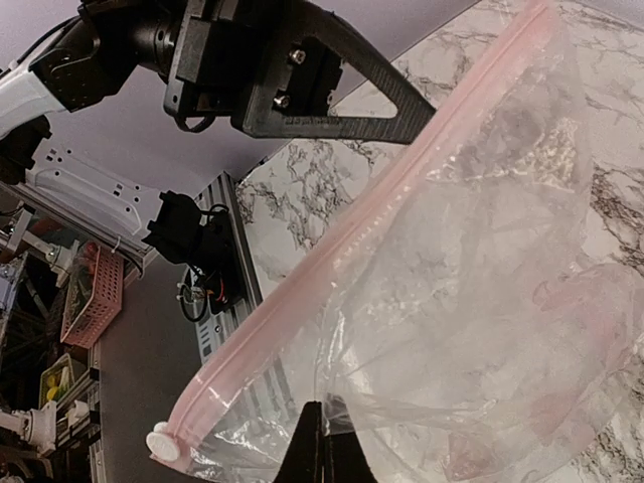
[request] Can you tell me whether the point at column 224, row 124 or the point at column 587, row 197 is closer to the camera?
[reply] the point at column 587, row 197
[request] The point at column 95, row 455 vs the point at column 120, row 211: how much deeper into the scene is the first?
[reply] 5.3 inches
[request] Estimate the real-world distance between the point at column 285, row 67 and the point at column 587, row 197.
[reply] 12.8 inches
[request] Relative to the camera, is the point at column 285, row 67 nearer than the point at column 135, row 266?
[reply] yep
[request] I'd like the distance from the camera to the point at column 294, row 326.
[reply] 4.8 inches
[request] Any idea how far the point at column 294, row 326 is from the point at column 135, row 266?
[reply] 30.4 inches
